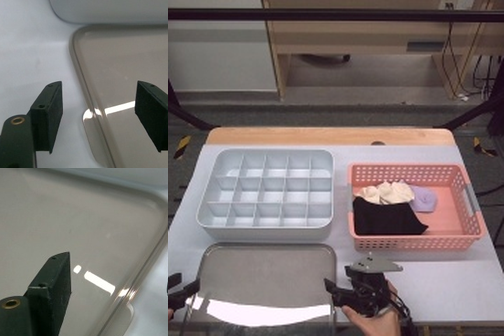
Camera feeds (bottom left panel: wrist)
In this image, the spot at <0, 271> is behind the spot at <167, 238> by roughly 4 centimeters.
In this photo, of the spot at <90, 248> and the lid near <24, 222>, the more distant one is the lid near <24, 222>.
In this image, the depth of the spot at <26, 203> is roughly 24 centimeters.
Between the lid near <24, 222> and the spot at <85, 236>, the distance is 8 centimeters.
The spot at <45, 320> has a depth from the camera of 7 centimeters.
Looking through the camera, the spot at <15, 299> is about 7 centimeters away.
Relative to the camera, the spot at <85, 236> sits at a depth of 18 centimeters.
